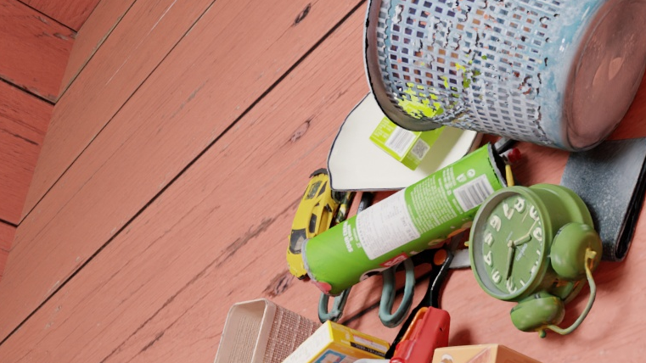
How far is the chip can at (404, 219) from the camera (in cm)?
81.2
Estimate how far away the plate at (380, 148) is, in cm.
94.6
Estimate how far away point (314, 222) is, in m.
1.036
